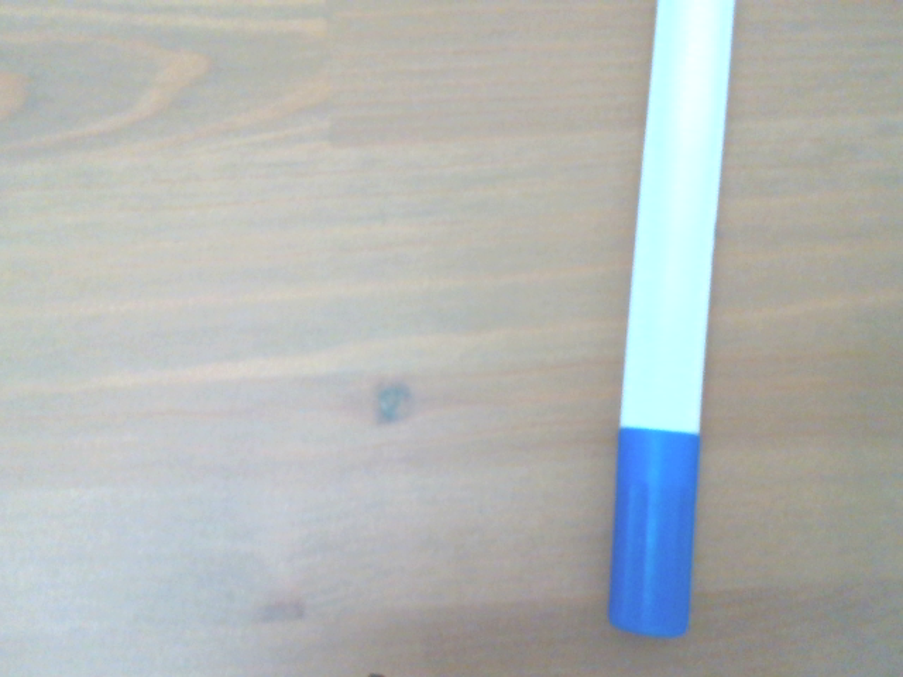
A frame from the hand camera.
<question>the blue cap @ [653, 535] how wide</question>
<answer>approx. 1.5 centimetres</answer>
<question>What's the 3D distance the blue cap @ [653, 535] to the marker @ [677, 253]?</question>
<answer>approx. 5.4 centimetres</answer>
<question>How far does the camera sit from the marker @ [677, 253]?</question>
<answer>approx. 16.6 centimetres</answer>
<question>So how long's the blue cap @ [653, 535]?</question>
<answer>approx. 3.7 centimetres</answer>
